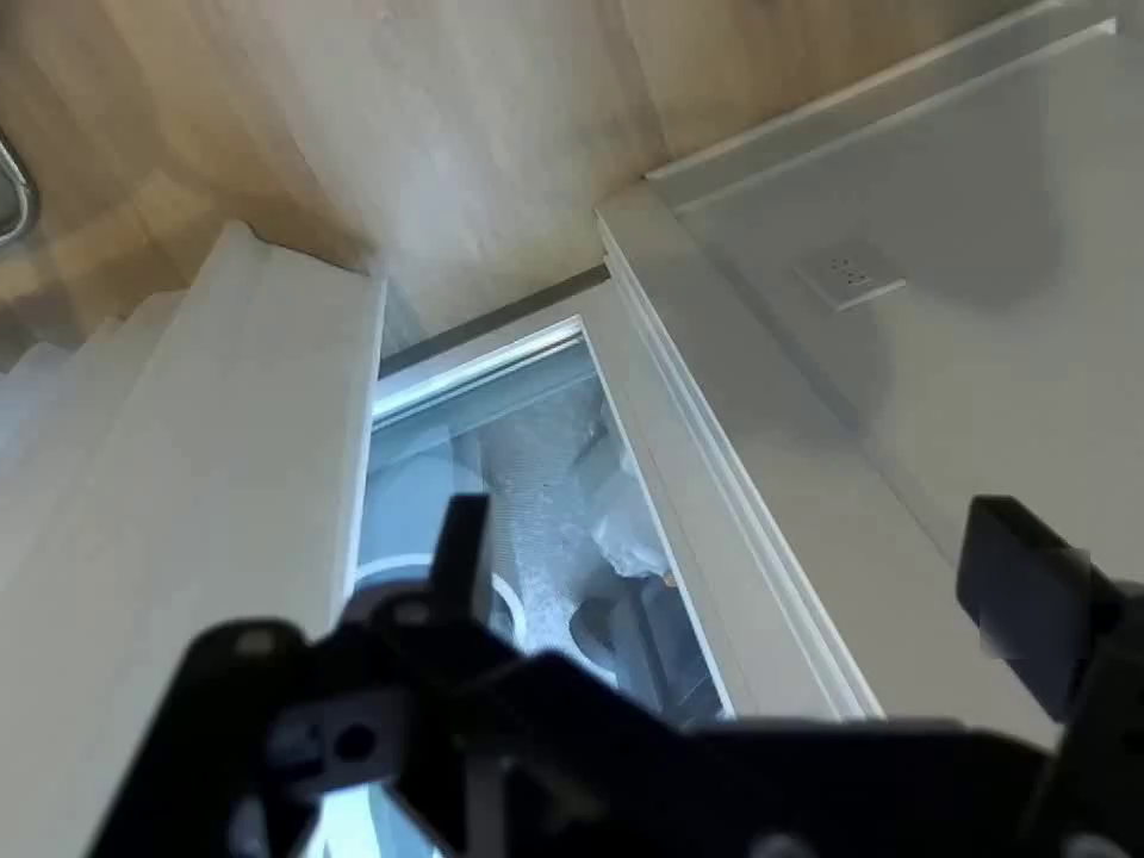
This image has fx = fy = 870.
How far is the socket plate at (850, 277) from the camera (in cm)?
82.6
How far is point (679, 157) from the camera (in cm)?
121.7
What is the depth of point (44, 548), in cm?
59.7
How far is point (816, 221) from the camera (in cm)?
96.3
